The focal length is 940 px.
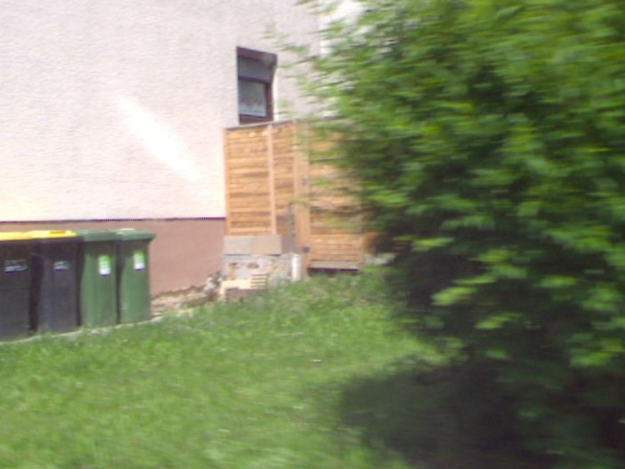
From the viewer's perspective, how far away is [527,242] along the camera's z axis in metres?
3.65

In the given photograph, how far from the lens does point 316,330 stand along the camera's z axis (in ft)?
29.2

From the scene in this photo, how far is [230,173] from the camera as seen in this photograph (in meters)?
13.2

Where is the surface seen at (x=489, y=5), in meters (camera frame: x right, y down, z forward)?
(0.67, -0.84, 3.63)

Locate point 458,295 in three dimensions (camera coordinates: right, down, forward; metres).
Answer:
(0.56, 0.22, 3.71)

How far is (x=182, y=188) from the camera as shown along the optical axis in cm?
1254

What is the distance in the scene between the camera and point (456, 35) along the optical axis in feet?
13.2

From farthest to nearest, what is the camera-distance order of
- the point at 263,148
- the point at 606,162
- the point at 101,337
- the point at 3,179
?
1. the point at 263,148
2. the point at 3,179
3. the point at 101,337
4. the point at 606,162

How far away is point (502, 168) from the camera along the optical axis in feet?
12.2

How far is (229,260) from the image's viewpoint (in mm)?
13135

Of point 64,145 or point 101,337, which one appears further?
point 64,145

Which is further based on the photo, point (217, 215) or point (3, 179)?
point (217, 215)

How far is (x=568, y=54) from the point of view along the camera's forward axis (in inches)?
126

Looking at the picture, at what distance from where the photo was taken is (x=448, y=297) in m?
3.89

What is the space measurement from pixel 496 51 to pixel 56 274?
7076 millimetres

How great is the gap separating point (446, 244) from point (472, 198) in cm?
20

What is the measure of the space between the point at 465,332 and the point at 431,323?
7.3 inches

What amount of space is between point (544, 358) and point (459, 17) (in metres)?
1.36

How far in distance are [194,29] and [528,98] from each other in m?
9.70

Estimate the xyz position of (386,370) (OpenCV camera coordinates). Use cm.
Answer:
(48, 88, 642)

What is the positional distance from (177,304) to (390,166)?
869cm

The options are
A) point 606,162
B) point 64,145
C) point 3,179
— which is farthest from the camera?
point 64,145

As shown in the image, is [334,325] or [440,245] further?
[334,325]
